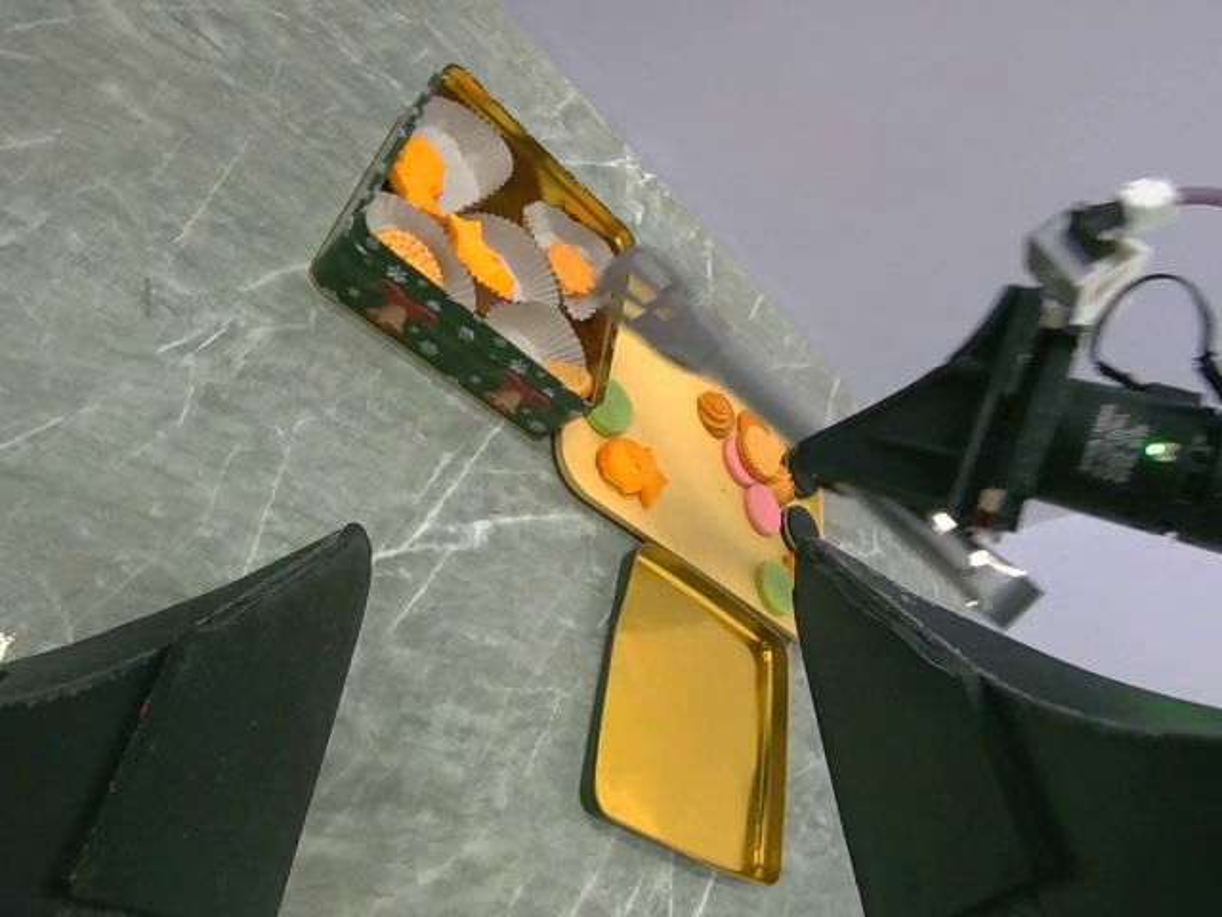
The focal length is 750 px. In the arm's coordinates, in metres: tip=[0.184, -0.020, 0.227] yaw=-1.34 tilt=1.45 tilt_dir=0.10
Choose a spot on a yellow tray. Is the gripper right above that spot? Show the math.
Yellow tray: at (690, 734)
Spot straight below the gripper: (172, 702)
Error right in the picture ~ 0.309 m
Error up in the picture ~ 0.029 m (as if seen from straight overhead; perspective puts the point's pixel below the landing spot)
Picture right, in the arm's axes = (cos(yaw), sin(yaw)) = (cos(-1.34), sin(-1.34)) = (0.229, -0.973)
Picture up, in the arm's axes = (-sin(yaw), cos(yaw)) = (0.973, 0.229)
Move = error right * picture right + error up * picture up = 0.309 * (0.229, -0.973) + 0.029 * (0.973, 0.229) = (0.099, -0.294) m
New position = tip + move = (0.184, -0.020) + (0.099, -0.294) = (0.283, -0.314) m
Length of the move = sqrt(0.099**2 + (-0.294)**2) = 0.310 m
Lined up (within 0.02 m)? 0.310 >= 0.02, so no
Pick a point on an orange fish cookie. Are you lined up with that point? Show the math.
Orange fish cookie: at (631, 469)
Spot straight below the gripper: (172, 702)
Error right in the picture ~ 0.233 m
Error up in the picture ~ 0.189 m
Picture right, in the arm's axes = (cos(yaw), sin(yaw)) = (cos(-1.34), sin(-1.34)) = (0.229, -0.973)
Picture up, in the arm's axes = (-sin(yaw), cos(yaw)) = (0.973, 0.229)
Move = error right * picture right + error up * picture up = 0.233 * (0.229, -0.973) + 0.189 * (0.973, 0.229) = (0.237, -0.183) m
New position = tip + move = (0.184, -0.020) + (0.237, -0.183) = (0.421, -0.203) m
Length of the move = sqrt(0.237**2 + (-0.183)**2) = 0.299 m
Lined up (within 0.02 m)? 0.299 >= 0.02, so no
